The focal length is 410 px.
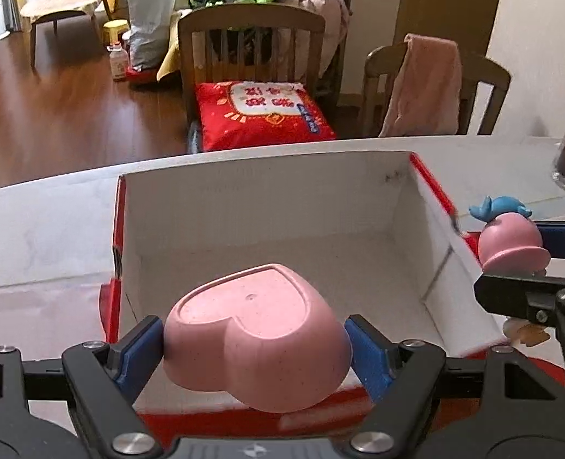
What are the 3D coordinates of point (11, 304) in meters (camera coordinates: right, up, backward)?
(-0.272, -0.077, -0.340)

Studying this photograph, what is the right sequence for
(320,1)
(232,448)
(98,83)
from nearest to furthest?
(232,448) → (320,1) → (98,83)

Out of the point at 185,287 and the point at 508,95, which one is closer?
the point at 185,287

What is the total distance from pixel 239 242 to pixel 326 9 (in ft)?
5.31

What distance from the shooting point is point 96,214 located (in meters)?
0.45

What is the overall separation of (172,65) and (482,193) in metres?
1.79

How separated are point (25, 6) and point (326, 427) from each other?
145.58 inches

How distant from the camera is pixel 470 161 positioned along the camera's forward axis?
0.58 meters

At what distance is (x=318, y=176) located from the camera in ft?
1.25

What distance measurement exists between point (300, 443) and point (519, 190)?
1.993 ft

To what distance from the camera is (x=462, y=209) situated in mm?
496

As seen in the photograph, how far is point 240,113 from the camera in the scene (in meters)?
1.01

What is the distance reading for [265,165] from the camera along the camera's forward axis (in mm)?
360

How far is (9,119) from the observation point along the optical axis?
205.2 centimetres

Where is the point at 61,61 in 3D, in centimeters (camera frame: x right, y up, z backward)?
(-176.0, 136.4, -273.3)

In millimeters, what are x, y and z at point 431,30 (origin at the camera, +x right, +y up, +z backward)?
(884, 1143, -2048)

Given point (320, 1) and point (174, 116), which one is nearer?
point (320, 1)

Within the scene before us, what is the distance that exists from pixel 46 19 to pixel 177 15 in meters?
1.29

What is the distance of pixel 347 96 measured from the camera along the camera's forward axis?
2.22m

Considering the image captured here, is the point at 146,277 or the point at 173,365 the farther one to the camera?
the point at 146,277

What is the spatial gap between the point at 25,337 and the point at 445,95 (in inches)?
41.49

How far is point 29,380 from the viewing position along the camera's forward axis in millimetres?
82

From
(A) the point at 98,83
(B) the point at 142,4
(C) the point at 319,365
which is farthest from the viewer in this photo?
(A) the point at 98,83
